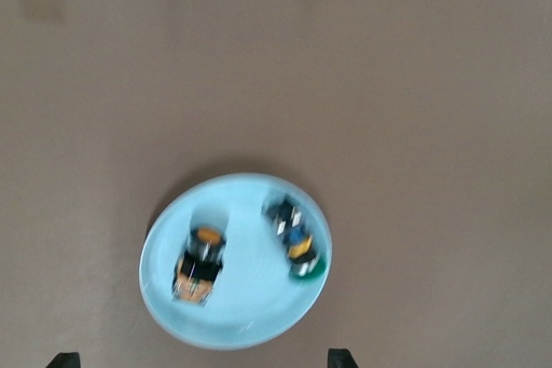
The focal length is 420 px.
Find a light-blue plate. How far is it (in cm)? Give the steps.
Position in the image: (257, 301)
Edges: (140, 261), (330, 261)
Apparent span = 330 − 140 = 190 px
Physical span ≈ 17.9 cm
Depth = focal length × physical span / apparent span = 420 × 17.9 / 190 = 39.6 cm
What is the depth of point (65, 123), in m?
0.34
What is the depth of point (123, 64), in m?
0.33
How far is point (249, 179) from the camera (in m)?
0.37
